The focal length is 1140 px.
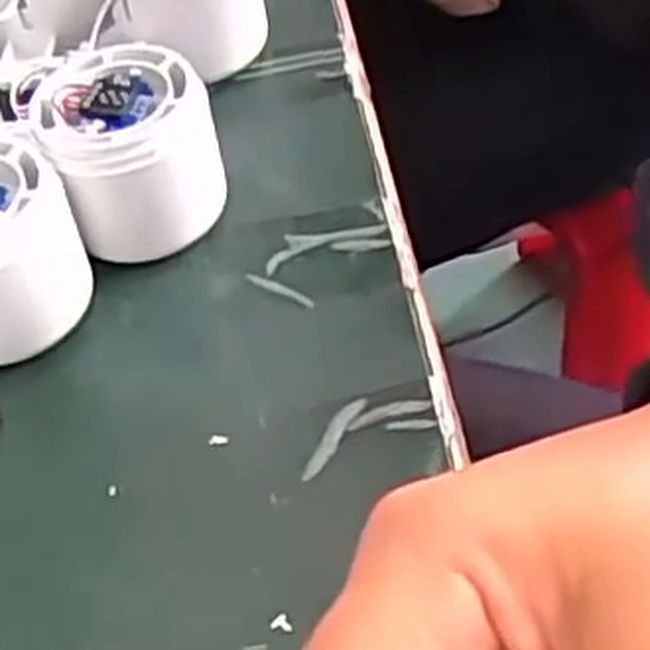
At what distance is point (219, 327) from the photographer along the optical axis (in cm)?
36.3

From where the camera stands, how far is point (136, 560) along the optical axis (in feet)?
0.997

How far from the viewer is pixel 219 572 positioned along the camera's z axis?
0.296 metres

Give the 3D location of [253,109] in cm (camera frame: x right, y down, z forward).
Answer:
(-2.8, -8.2, 43.8)

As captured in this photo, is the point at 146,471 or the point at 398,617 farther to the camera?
the point at 146,471

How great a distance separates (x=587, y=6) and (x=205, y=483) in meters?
0.475

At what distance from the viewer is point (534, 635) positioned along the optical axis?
185mm

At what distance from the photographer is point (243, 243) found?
386mm

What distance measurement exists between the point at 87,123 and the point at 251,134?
3.22 inches

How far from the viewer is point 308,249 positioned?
380mm

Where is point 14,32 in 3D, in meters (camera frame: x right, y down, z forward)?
(-0.119, -0.112, 0.434)

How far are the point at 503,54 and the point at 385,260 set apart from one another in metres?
0.391

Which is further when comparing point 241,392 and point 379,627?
point 241,392

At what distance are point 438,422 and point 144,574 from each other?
0.092 m

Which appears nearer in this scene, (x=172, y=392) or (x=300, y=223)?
(x=172, y=392)

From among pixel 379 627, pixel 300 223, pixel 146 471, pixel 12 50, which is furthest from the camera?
pixel 12 50

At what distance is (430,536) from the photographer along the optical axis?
0.610ft

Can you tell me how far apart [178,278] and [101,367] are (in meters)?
0.045

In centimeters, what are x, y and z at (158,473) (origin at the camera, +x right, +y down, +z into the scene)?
(-4.8, 4.2, 32.3)

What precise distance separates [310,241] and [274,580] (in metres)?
0.129

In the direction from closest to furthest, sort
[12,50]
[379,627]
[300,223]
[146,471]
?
1. [379,627]
2. [146,471]
3. [300,223]
4. [12,50]

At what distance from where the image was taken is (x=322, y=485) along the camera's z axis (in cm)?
31.7

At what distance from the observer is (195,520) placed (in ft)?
1.019
